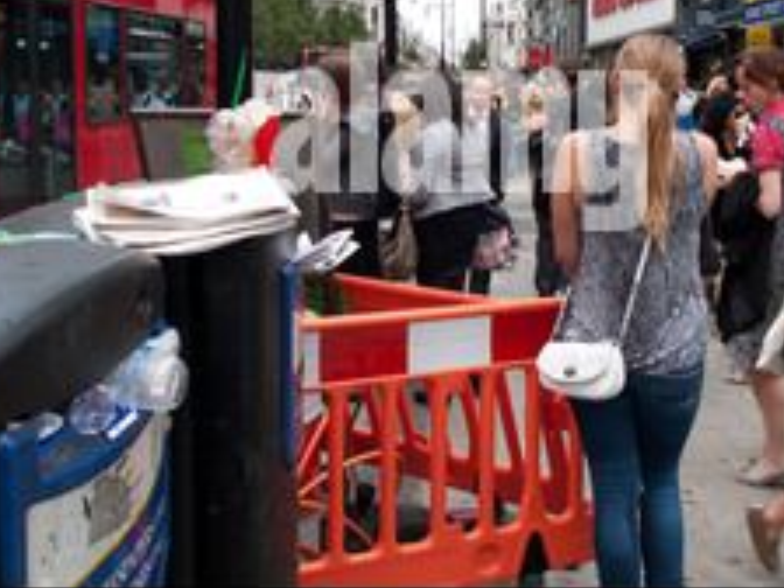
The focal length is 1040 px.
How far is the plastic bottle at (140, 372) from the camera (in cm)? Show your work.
Edge pixels: (110, 398), (179, 334)
Physical span ≈ 15.6 cm
Span in pixels = √((179 - 110)² + (398 - 334)²) = 94 px
Depth = focal length · physical span / span in pixels = 1040 · 15.6 / 94 = 172.6 cm
